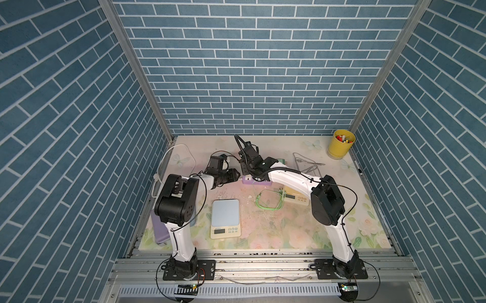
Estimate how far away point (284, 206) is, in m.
0.929
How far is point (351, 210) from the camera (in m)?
0.568
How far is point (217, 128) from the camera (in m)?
1.219
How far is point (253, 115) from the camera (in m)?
1.142
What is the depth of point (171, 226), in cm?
54.7
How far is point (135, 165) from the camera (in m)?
0.912
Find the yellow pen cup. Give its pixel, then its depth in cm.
(342, 142), 101.4 cm
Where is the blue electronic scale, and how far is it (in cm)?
(225, 223), 85.6 cm
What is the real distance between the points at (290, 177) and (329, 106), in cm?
68.5
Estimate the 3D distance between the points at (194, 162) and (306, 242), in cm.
72.1
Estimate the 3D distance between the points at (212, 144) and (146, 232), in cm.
59.7
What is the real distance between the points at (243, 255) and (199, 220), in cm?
25.6
